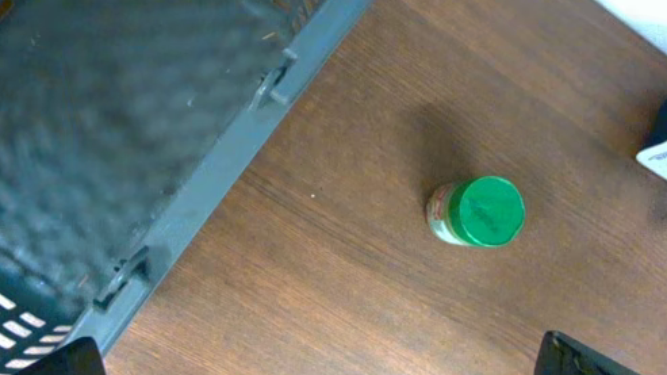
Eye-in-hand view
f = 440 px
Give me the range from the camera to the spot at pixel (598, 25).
approx. 55.0 cm

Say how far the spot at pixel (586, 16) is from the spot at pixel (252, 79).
approx. 41.5 cm

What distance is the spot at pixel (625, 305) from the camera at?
approx. 52.3 cm

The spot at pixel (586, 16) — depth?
approx. 54.8 cm

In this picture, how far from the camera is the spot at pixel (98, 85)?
approx. 43.7 cm

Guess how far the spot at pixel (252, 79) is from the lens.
approx. 46.4 cm

